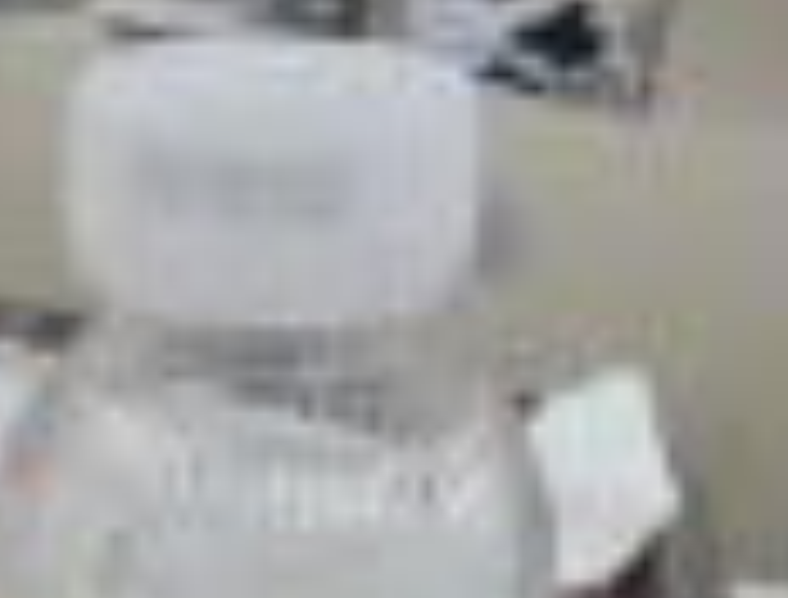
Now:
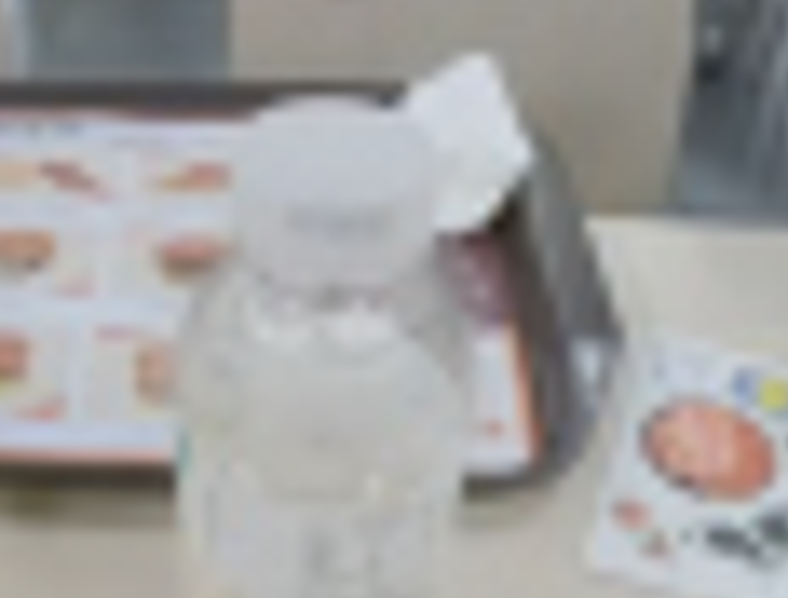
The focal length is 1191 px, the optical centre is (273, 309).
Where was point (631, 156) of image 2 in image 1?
[769, 503]
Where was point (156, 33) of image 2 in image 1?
hidden
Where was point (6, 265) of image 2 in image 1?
hidden
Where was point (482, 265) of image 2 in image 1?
out of view
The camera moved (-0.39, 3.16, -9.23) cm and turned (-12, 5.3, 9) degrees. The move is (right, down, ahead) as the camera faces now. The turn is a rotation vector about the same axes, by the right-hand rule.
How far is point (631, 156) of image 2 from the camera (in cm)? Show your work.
Match in image 1: (769, 503)
Lens distortion: too large to triangulate
Estimated depth ≈ 88.2 cm
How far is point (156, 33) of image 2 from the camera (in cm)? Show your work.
Match in image 1: hidden, so can't triangulate
Estimated depth ≈ 277.1 cm
